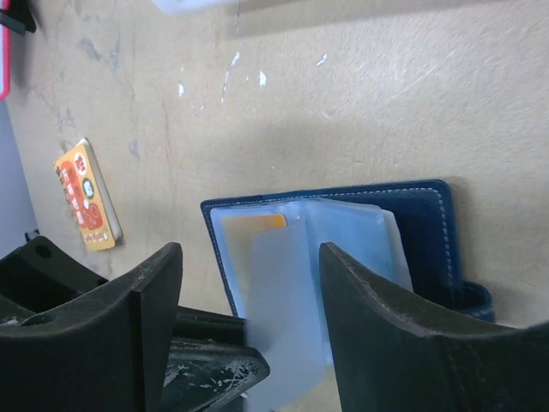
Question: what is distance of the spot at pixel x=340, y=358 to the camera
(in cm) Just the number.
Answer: 11.3

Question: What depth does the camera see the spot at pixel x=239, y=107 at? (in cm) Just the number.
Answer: 20.9

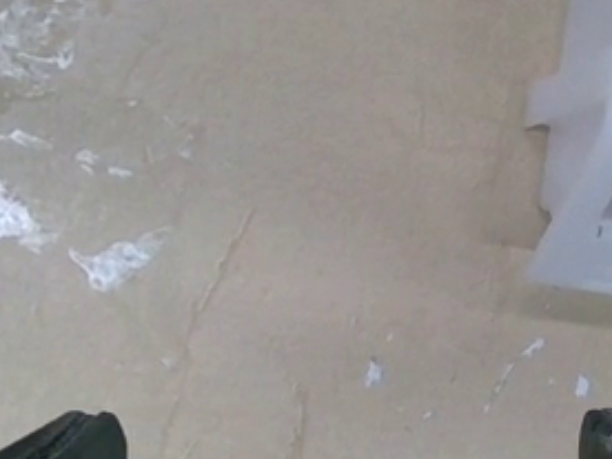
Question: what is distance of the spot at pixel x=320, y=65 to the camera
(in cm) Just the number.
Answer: 30.4

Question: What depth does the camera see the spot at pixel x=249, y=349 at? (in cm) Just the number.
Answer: 30.2

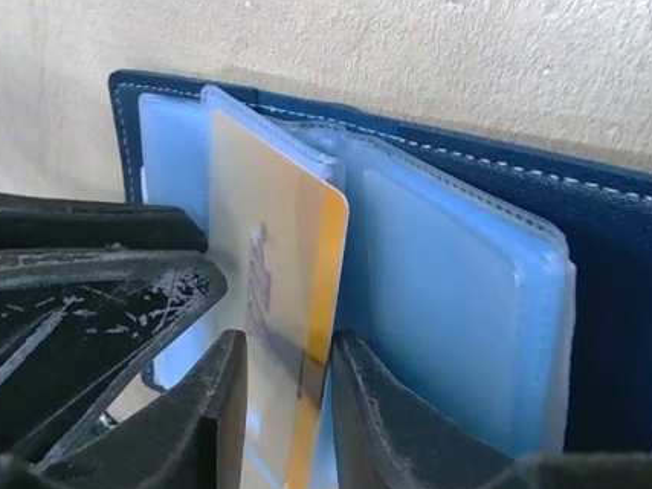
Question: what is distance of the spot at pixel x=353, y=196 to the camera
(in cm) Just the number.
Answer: 12.6

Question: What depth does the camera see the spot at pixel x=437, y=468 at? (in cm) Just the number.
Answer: 7.3

